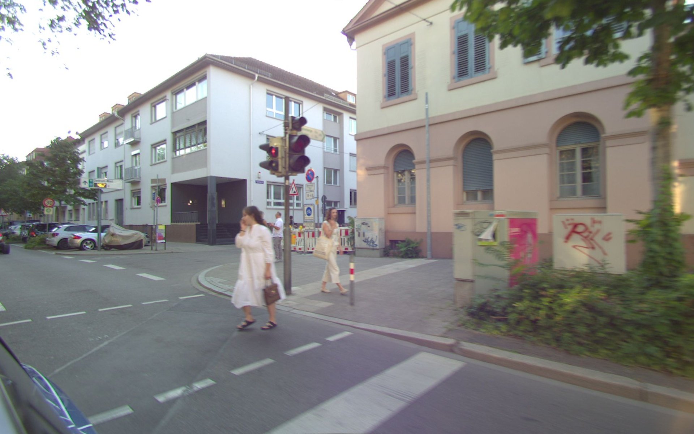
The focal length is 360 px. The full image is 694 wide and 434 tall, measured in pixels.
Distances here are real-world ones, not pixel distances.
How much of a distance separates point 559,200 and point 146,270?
12803mm

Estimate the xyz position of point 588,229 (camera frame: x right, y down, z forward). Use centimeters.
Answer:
(469, 25, 685)

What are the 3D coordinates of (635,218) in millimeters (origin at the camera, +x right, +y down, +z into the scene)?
(6920, 59, 8500)

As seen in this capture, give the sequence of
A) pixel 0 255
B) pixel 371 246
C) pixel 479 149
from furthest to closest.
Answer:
pixel 0 255, pixel 371 246, pixel 479 149

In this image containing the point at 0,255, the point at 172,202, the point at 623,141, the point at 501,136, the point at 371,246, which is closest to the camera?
the point at 623,141

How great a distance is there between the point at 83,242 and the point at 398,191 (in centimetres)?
1714

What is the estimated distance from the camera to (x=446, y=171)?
458 inches

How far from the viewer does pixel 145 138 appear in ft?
92.1

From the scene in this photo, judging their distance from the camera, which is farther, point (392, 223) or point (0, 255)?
point (0, 255)

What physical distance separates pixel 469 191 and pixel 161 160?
77.9ft

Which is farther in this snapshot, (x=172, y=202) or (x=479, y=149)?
(x=172, y=202)

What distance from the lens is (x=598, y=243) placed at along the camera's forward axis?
671cm

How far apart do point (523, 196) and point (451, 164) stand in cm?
236

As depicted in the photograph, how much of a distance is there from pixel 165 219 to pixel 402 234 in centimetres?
1907

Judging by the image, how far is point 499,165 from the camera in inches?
416

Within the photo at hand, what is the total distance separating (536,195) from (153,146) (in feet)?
86.4

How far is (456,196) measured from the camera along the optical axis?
11.5 metres

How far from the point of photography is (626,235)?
21.1 feet

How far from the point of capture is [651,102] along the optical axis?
3.99 metres

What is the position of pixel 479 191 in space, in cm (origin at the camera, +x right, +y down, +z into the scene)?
(434, -74, 1137)

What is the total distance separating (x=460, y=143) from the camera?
37.3 ft

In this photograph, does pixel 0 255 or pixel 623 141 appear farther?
pixel 0 255

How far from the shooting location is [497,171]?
1056 centimetres
